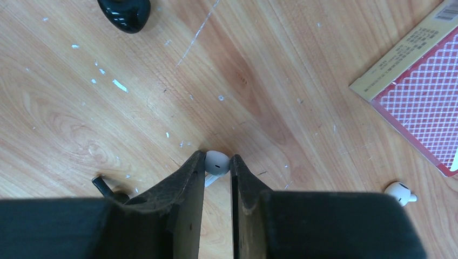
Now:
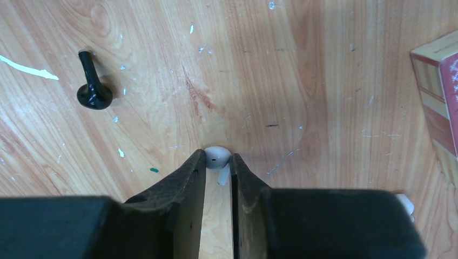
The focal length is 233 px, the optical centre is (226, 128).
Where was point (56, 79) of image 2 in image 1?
hidden
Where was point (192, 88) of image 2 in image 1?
hidden
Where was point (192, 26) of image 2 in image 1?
[166, 132]
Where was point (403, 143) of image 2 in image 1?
[378, 147]
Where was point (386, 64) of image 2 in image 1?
[334, 101]
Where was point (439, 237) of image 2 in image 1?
[448, 200]
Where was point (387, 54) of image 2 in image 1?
[331, 95]
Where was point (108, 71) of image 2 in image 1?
[119, 182]
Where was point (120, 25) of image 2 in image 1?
[114, 151]
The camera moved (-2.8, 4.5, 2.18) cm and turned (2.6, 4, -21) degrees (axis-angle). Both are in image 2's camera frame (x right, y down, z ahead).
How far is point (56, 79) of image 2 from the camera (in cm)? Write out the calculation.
In image 1: hidden, so can't triangulate
Depth by eye ≈ 13.5 cm
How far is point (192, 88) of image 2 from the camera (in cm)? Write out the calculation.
In image 1: hidden, so can't triangulate
Depth by eye ≈ 13.2 cm
